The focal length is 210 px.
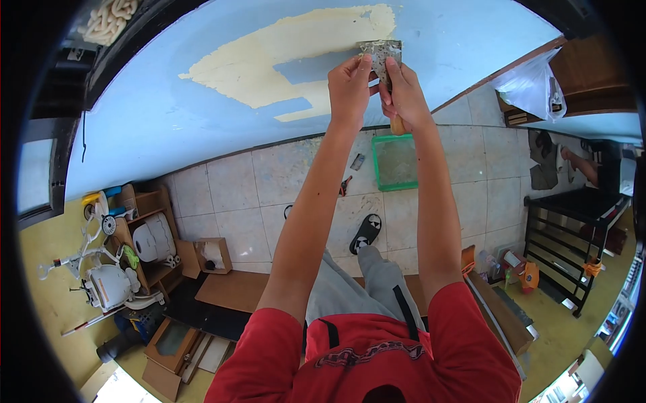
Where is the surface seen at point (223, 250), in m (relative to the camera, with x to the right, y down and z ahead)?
(-0.838, 0.361, 1.375)

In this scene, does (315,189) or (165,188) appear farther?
(165,188)

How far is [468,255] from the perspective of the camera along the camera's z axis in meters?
1.296

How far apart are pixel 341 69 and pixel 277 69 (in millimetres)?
141

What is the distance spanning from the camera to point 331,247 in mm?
1434

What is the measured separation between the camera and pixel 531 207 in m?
1.212

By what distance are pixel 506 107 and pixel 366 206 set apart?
1366mm

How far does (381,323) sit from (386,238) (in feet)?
3.003

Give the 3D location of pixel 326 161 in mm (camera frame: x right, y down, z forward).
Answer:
(-12, -58, 284)

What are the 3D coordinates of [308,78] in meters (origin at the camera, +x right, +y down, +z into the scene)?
(-0.058, -0.274, 0.394)

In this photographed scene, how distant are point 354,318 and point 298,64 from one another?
0.589 meters

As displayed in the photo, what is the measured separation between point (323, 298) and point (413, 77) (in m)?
0.620

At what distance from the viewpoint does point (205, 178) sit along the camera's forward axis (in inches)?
53.33

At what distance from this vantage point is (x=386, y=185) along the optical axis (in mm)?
1184

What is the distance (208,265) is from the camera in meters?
1.455

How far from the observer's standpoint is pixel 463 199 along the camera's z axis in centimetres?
124.4

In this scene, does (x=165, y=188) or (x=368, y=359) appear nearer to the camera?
(x=368, y=359)

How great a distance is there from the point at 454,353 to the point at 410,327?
0.937 ft

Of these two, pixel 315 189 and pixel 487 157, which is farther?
pixel 487 157

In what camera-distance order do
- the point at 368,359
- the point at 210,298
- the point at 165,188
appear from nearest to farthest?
the point at 368,359 < the point at 210,298 < the point at 165,188

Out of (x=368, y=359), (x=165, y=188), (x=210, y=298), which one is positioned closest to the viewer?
(x=368, y=359)

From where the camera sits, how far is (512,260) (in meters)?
1.104

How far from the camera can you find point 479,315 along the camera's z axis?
0.199 m
